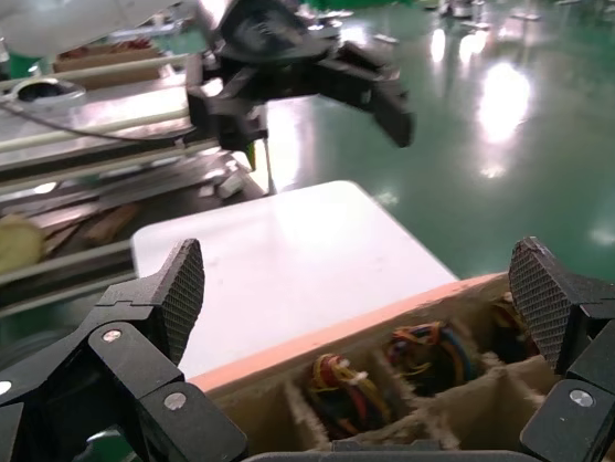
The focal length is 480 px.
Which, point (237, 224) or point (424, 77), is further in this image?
point (424, 77)

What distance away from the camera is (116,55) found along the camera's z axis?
1.94 meters

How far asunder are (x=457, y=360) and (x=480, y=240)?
1943 millimetres

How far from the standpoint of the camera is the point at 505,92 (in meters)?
3.75

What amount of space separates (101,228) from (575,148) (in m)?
2.72

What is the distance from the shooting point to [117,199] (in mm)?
1933

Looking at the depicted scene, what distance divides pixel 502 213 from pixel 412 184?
1.741 ft

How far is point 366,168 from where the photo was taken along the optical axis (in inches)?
114.31

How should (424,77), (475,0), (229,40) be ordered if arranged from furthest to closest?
1. (475,0)
2. (424,77)
3. (229,40)

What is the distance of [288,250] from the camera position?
1.09m

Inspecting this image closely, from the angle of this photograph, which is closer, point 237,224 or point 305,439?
point 305,439

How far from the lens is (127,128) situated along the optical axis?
4.766ft

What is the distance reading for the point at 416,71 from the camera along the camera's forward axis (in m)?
4.26

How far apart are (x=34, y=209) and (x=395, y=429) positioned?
1.91 meters

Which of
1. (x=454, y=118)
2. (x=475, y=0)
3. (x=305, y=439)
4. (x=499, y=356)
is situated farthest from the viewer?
(x=475, y=0)

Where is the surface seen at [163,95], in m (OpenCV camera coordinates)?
(-0.507, -0.481, 1.718)

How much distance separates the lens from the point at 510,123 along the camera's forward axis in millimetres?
3271

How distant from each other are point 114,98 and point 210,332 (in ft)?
3.80

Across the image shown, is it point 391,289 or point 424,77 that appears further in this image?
point 424,77

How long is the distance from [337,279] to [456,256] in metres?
1.33

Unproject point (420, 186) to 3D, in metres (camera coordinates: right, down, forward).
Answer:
(0.638, -0.253, 2.700)

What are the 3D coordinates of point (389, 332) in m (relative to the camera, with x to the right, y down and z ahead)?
(0.082, 0.101, 0.479)

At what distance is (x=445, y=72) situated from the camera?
13.745 ft
